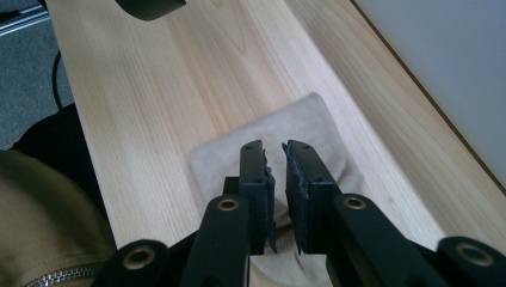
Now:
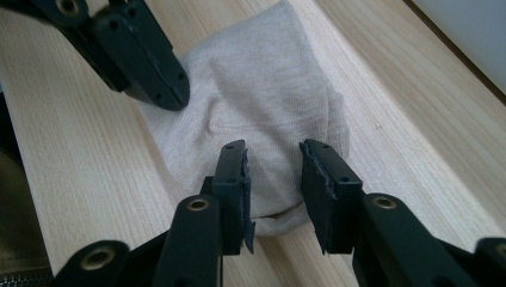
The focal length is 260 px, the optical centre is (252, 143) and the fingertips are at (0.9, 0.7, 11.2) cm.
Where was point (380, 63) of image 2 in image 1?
[394, 143]
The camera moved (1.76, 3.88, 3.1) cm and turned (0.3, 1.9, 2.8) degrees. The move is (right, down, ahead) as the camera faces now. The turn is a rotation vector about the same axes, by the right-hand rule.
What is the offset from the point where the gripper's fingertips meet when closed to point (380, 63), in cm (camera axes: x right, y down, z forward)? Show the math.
In image 1: (394, 143)
Lens distortion: small
With the camera's turn undone = (394, 143) rotated by (-0.3, -1.9, -2.8) degrees = (383, 138)
Disparity in y = 138 - 63 = 75 px
Pixels from centre = 138 - 143 = -5 px
Depth = (focal length * move down - pixels from centre * move ahead) / disparity = (260 * 3.88 - (-5) * 3.1) / 75 = (1008.8 - (-15.5)) / 75 = 1024.3 / 75 = 13.7 cm
Right of the camera = (x - centre x) * depth / focal length = (380 - 252) * 13.7 / 260 = 6.7 cm
Down from the camera = (y - centre y) * depth / focal length = (63 - 143) * 13.7 / 260 = -4.2 cm
Offset = (right, down, depth) - fingertips = (6.7, -4.2, 13.7) - (0.9, 0.7, 11.2) = (5.8, -4.9, 2.5) cm
Between the fingers? no
